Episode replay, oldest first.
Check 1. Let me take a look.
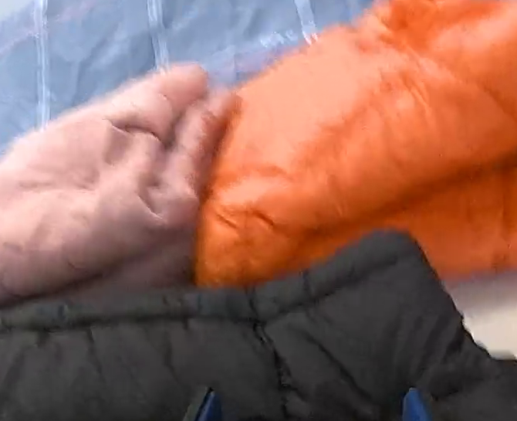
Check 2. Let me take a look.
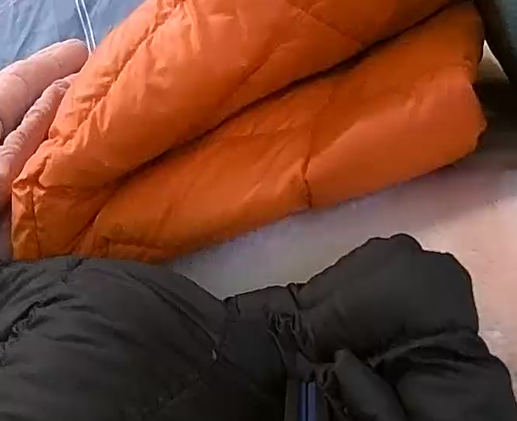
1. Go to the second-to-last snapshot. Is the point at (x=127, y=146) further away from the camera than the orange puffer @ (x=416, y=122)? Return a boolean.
true
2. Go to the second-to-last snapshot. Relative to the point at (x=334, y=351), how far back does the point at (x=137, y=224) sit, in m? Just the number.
0.080
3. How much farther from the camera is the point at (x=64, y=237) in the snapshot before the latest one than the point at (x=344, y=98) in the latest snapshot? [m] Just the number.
0.083
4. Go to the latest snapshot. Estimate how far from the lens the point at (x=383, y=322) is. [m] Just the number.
0.103
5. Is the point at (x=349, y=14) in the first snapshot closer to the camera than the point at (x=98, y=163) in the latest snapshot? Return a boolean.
false
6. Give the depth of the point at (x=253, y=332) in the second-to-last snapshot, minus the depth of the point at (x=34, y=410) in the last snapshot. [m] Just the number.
0.086
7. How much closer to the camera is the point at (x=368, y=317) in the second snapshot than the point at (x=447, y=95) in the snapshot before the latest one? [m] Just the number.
0.099
